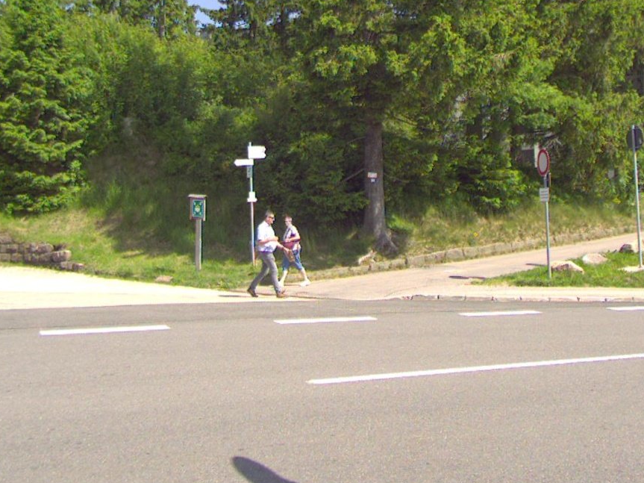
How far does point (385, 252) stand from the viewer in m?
20.2

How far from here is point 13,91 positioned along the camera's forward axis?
25.9 m

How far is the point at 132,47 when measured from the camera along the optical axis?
89.5 ft

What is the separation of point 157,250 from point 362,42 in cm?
825

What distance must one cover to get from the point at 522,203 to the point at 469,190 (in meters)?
1.86

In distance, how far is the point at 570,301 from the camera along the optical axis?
40.9 feet

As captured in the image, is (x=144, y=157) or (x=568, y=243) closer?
(x=568, y=243)

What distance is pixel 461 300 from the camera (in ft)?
41.3

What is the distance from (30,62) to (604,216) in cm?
2009

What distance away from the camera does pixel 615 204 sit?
2683 cm

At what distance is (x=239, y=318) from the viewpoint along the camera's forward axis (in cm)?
964

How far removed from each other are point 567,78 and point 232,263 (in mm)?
12975

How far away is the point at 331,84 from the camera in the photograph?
19588mm

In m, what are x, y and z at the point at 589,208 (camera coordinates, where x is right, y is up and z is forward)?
(9.02, 1.10, 25.46)

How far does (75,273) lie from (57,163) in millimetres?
7731

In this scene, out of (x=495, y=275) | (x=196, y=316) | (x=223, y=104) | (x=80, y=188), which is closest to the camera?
(x=196, y=316)

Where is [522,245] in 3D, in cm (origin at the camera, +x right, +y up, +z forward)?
(586, -11, 2195)

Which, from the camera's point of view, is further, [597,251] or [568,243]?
[568,243]

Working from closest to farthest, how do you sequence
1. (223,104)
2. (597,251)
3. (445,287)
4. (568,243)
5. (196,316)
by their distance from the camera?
(196,316) < (445,287) < (597,251) < (568,243) < (223,104)

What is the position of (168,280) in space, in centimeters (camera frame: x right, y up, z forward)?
(-384, -92, 1820)

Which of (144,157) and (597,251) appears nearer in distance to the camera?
(597,251)

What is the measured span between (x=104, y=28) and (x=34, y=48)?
143 inches

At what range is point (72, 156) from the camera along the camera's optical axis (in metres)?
25.2
